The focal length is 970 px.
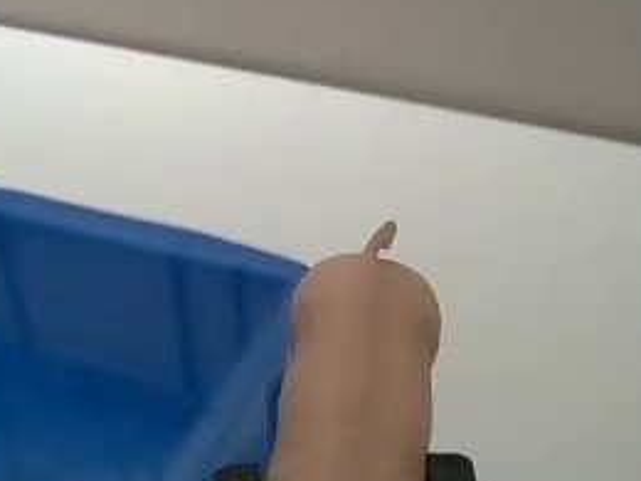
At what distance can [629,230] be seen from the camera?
448 millimetres

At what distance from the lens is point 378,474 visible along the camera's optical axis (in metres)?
0.162

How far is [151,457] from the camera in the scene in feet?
1.132

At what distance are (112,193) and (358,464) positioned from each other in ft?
1.142

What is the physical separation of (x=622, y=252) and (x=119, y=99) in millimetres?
292

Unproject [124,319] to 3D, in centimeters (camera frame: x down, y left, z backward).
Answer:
(2.9, 7.2, -35.6)

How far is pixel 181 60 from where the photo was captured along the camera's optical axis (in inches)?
23.36

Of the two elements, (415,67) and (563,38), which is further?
(415,67)

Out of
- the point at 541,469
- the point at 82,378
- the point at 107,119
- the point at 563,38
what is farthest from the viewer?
the point at 107,119

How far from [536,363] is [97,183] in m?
0.239

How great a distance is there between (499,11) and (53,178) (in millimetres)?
248

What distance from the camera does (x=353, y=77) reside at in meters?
0.572

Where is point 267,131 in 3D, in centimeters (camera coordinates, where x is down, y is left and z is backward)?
(-5.8, 2.9, -52.5)

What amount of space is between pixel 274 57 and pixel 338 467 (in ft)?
1.475

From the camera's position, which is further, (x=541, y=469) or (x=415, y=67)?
(x=415, y=67)

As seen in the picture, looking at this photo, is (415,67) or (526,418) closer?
(526,418)

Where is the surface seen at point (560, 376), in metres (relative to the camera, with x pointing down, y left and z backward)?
(0.053, -0.094, -0.380)

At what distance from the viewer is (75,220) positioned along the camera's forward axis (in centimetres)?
34.5

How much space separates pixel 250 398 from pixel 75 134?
292 millimetres

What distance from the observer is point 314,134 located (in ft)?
1.709

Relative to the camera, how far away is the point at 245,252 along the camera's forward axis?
329 mm

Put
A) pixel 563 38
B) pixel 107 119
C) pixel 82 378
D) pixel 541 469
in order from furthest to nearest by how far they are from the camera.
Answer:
pixel 107 119, pixel 563 38, pixel 82 378, pixel 541 469

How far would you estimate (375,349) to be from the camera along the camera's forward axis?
174 mm
